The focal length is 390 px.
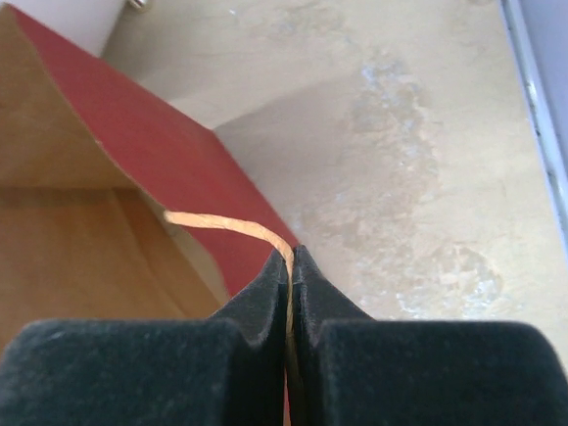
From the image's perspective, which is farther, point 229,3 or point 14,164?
point 229,3

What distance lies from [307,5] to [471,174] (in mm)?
263

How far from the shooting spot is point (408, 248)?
41.1 cm

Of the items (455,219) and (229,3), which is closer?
(455,219)

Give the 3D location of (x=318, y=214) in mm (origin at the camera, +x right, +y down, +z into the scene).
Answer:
(38, 2, 422)

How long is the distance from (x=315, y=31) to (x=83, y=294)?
1.157 ft

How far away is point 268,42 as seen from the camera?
435 mm

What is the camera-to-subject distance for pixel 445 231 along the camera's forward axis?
0.407m

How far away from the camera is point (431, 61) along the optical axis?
0.415 meters

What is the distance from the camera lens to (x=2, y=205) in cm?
25.0

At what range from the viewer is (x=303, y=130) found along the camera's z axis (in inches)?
16.82

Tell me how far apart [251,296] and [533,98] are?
0.443m

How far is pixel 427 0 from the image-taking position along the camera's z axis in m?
0.417

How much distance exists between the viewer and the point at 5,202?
253 millimetres

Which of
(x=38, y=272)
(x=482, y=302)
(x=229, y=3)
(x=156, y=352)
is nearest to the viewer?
(x=156, y=352)

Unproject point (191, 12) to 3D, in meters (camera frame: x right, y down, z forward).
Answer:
(-0.107, -0.233, 0.446)

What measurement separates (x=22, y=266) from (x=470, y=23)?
472mm

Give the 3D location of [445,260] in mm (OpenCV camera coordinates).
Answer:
(173, 50, 406)

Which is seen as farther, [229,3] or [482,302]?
[229,3]

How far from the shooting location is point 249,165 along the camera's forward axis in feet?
1.419

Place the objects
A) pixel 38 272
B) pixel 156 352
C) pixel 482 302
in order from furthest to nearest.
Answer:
pixel 482 302 > pixel 38 272 > pixel 156 352

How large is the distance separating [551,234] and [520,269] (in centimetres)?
5.0

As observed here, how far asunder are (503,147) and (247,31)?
1.022 ft
